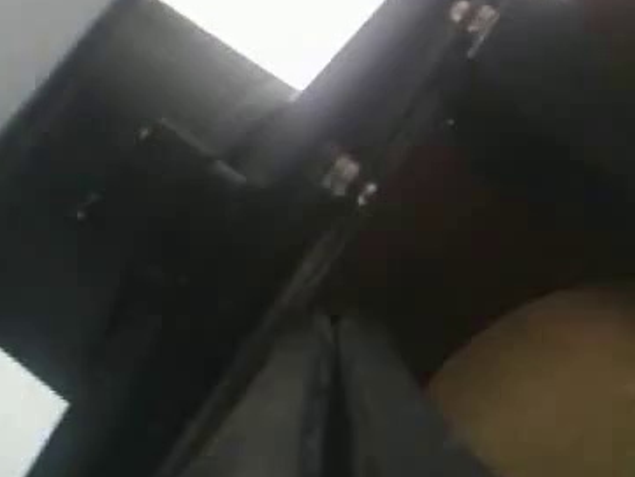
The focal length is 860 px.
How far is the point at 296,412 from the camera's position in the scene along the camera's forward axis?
0.294 ft

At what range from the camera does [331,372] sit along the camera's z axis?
10.0 cm

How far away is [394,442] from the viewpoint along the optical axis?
0.277 feet

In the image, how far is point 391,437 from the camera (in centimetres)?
8.5

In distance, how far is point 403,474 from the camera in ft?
0.259

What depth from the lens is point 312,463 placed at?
0.082 meters

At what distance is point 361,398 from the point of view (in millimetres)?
92
